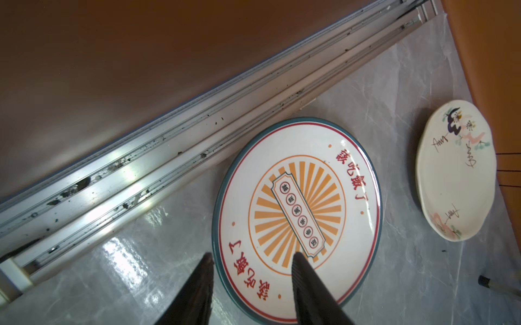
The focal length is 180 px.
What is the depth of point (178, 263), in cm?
17.0
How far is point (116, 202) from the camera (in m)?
0.164
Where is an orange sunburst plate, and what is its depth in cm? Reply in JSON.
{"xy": [298, 213], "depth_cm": 20.3}
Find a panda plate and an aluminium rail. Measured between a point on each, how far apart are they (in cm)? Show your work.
Panda plate: at (456, 171), depth ≈ 29.8 cm
Aluminium rail: at (112, 169), depth ≈ 16.5 cm
Gap in the image plane ≈ 45.9 cm
Depth gap = 29.8 − 16.5 = 13.3 cm
Distance = √(gap in the image plane² + depth gap²) = √(45.9² + 13.3²) = 47.8 cm
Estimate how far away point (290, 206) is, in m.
0.199
